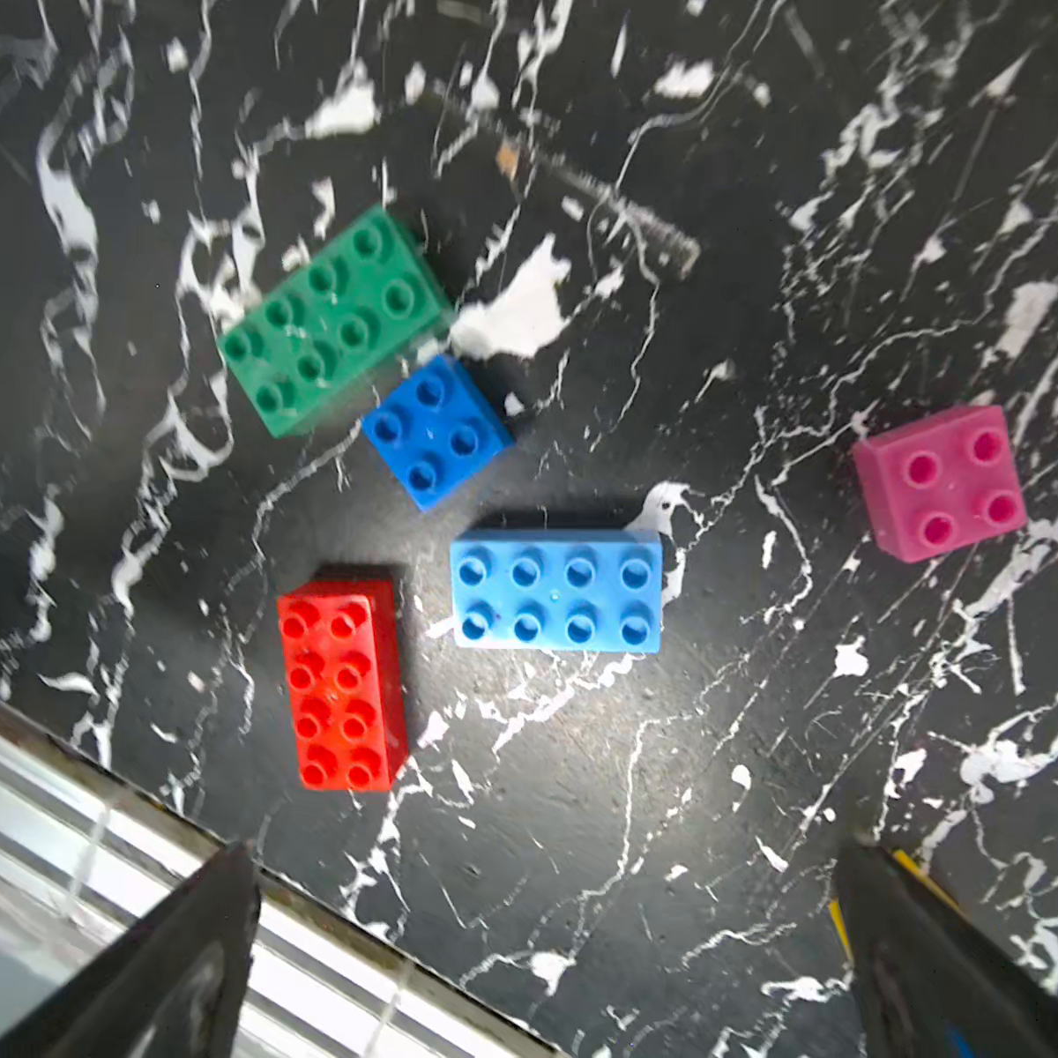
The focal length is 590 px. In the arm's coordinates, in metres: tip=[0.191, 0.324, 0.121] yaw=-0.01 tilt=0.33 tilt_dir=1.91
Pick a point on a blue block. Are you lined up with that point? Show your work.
Blue block: at (551, 589)
Where the gripper would land: (595, 646)
Gap right in the picture ≈ -0.012 m
Gap up in the picture ≈ 0.022 m
Picture right, in the arm's axes = (cos(yaw), sin(yaw)) = (cos(-0.01), sin(-0.01)) = (1.000, -0.010)
Picture up, in the arm's axes = (-sin(yaw), cos(yaw)) = (0.010, 1.000)
Move = gap right × picture right + gap up × picture up = -0.012 × (1.000, -0.010) + 0.022 × (0.010, 1.000) = (-0.012, 0.022) m
New position = tip + move = (0.191, 0.324) + (-0.012, 0.022) = (0.179, 0.346) m
Length of the move = √((-0.012)² + 0.022²) = 0.025 m
Lined up (within 0.02 m)? 0.025 ≥ 0.02, so no
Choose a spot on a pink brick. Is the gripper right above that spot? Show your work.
Pink brick: at (939, 475)
Where the gripper would land: (595, 646)
Gap right in the picture ≈ 0.091 m
Gap up in the picture ≈ 0.056 m
Picture right, in the arm's axes = (cos(yaw), sin(yaw)) = (cos(-0.01), sin(-0.01)) = (1.000, -0.010)
Picture up, in the arm's axes = (-sin(yaw), cos(yaw)) = (0.010, 1.000)
Move = gap right × picture right + gap up × picture up = 0.091 × (1.000, -0.010) + 0.056 × (0.010, 1.000) = (0.092, 0.055) m
New position = tip + move = (0.191, 0.324) + (0.092, 0.055) = (0.283, 0.379) m
Length of the move = √(0.092² + 0.055²) = 0.107 m
Lined up (within 0.02 m)? 0.107 ≥ 0.02, so no
